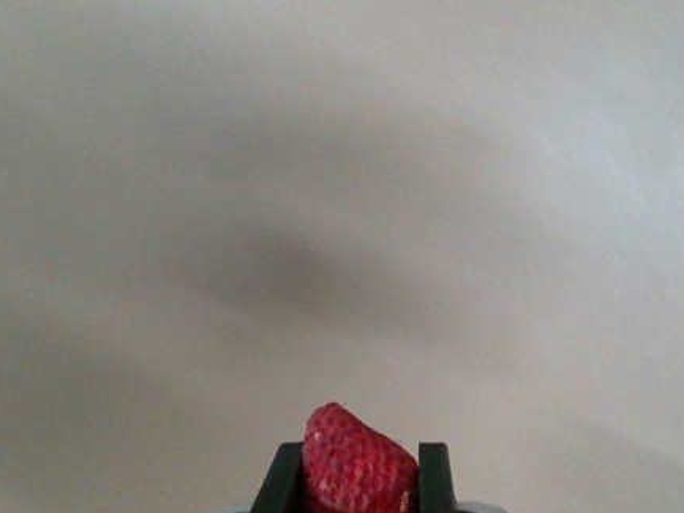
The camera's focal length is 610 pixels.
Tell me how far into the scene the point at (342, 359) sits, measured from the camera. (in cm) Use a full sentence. The picture puts the point at (342, 359) at a depth of 28.9 centimeters.
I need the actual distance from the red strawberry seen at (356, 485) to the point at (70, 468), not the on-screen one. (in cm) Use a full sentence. The Euclidean distance from the red strawberry seen at (356, 485) to the point at (70, 468) measures 25.0 centimeters.
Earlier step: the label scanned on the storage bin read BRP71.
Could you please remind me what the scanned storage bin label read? The storage bin label read BRP71.
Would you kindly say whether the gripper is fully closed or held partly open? Partly open, around an object
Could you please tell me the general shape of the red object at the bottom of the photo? Roughly conical, with a rounded tip
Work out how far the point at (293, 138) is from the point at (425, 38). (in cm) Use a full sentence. The distance separating the point at (293, 138) and the point at (425, 38) is roughly 7.2 centimeters.
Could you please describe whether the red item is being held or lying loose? It is being held between the two dark gripper fingers.
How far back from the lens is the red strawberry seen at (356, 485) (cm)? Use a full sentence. In camera coordinates, the red strawberry seen at (356, 485) has a depth of 13.4 centimeters.
